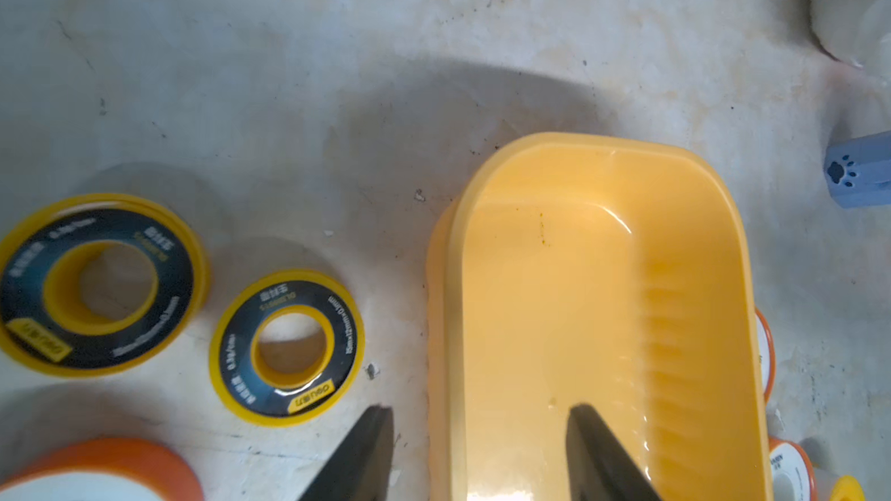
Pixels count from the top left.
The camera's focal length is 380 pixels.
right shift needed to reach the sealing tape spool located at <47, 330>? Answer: nope
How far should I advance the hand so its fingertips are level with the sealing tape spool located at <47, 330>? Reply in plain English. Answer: To be level with the sealing tape spool located at <47, 330>, the gripper must still advance 3.0 centimetres.
